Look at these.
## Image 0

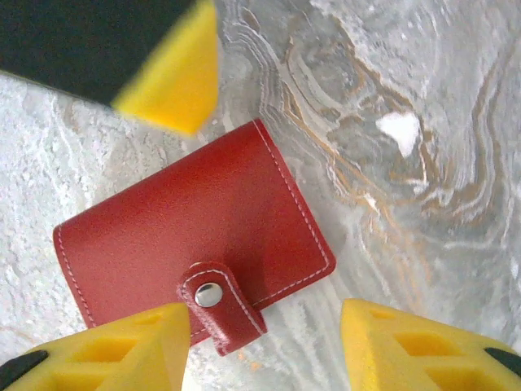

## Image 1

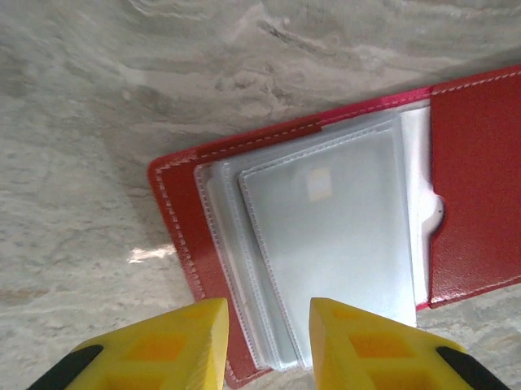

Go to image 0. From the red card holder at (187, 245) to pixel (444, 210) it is 11cm.
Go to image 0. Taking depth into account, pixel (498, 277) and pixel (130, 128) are 19cm apart.
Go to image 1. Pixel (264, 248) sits 11cm from the camera.
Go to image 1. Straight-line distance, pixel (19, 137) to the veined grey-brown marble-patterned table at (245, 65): 7cm.
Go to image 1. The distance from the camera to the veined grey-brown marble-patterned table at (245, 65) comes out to 10cm.
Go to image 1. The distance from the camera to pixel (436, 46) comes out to 11cm.
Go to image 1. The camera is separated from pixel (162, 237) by 11cm.
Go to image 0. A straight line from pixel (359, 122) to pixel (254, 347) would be 12cm long.
